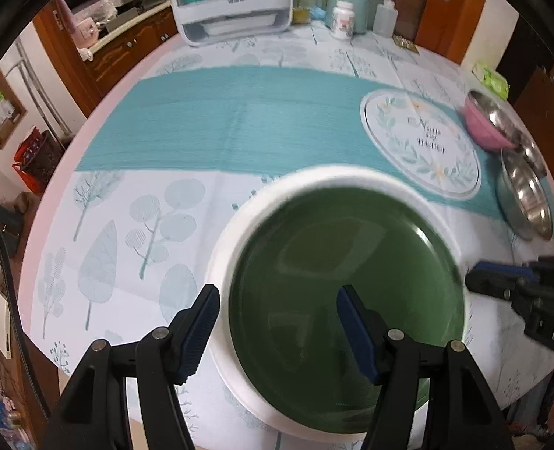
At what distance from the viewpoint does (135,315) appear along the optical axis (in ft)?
0.508

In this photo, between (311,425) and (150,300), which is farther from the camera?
(150,300)

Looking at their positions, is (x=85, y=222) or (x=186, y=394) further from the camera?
(x=85, y=222)

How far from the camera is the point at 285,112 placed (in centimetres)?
24.9

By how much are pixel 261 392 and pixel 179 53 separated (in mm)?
582

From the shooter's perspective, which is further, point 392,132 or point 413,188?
point 392,132

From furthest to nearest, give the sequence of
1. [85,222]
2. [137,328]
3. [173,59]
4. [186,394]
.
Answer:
[173,59] → [85,222] → [137,328] → [186,394]

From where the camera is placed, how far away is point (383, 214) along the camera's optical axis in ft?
0.566

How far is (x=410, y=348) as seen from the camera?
0.062 meters

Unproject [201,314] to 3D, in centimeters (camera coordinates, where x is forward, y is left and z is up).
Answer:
(8.9, 3.3, -3.9)

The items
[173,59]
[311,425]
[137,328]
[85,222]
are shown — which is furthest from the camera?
[173,59]

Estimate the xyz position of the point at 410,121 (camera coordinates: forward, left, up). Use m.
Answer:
(0.253, -0.186, 0.146)

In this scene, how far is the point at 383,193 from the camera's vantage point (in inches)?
6.66

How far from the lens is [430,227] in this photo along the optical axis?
0.533 ft

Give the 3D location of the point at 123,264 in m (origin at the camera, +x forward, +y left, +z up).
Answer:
(0.173, 0.142, -0.035)

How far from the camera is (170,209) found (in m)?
0.196

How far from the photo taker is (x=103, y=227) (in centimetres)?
18.9

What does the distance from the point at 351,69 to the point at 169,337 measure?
0.422 m

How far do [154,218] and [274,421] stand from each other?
0.639 ft

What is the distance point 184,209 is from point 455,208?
285mm

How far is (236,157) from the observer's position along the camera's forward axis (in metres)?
0.220

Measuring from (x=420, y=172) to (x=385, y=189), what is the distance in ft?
0.299

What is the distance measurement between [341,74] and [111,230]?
384mm
